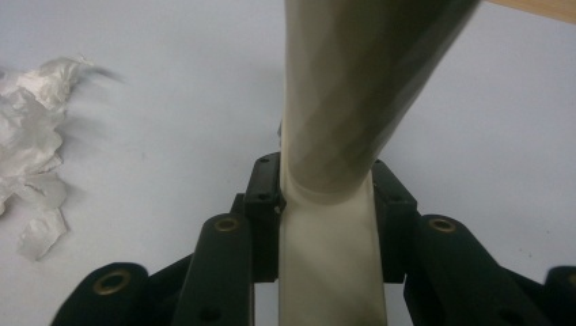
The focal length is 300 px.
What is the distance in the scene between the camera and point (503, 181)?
18.1 cm

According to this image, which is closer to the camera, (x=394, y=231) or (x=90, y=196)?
(x=394, y=231)

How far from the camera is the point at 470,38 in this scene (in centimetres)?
23.5

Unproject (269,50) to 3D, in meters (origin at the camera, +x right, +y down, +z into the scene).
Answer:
(-0.014, -0.085, 0.223)

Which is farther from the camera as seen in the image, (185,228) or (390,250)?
(185,228)

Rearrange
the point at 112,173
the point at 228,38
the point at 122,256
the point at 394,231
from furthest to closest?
the point at 228,38, the point at 112,173, the point at 122,256, the point at 394,231

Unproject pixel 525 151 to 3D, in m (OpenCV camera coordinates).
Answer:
(0.155, -0.007, 0.191)

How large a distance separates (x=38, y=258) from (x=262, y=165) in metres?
0.144

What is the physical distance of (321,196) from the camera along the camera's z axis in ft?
0.268

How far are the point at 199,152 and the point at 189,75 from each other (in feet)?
0.210

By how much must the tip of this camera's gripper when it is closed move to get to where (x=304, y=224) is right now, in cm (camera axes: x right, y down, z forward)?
(-0.4, 1.0, -3.2)

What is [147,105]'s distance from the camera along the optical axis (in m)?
0.200

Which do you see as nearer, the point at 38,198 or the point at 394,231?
the point at 394,231

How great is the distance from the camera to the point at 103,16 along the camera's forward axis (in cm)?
23.6

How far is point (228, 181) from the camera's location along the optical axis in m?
0.178

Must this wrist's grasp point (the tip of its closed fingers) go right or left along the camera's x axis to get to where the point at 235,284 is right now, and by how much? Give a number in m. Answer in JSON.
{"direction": "left", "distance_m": 0.019}

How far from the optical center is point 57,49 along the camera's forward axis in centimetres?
22.0

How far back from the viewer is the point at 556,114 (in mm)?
203

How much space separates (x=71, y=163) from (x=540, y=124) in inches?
12.08

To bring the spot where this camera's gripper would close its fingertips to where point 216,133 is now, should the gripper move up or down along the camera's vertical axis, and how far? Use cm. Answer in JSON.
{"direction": "up", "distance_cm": 2.5}

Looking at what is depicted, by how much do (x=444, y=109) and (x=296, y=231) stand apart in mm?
173

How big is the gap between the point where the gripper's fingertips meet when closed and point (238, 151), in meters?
0.085

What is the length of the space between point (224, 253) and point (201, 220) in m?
0.109

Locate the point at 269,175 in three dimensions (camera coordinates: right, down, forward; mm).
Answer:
(-6, 4, 93)

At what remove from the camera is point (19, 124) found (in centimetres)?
16.1

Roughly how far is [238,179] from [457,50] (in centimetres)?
19.6

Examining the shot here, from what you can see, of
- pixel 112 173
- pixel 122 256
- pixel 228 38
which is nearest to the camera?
pixel 122 256
